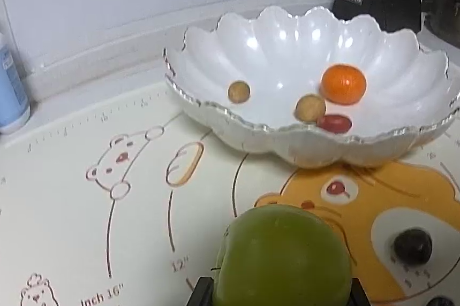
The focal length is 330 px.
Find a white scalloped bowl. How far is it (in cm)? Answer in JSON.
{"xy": [280, 52], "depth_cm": 37.5}
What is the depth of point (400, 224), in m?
0.24
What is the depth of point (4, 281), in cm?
18.7
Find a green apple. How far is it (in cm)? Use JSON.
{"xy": [283, 278], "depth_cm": 8.9}
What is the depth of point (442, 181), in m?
0.27
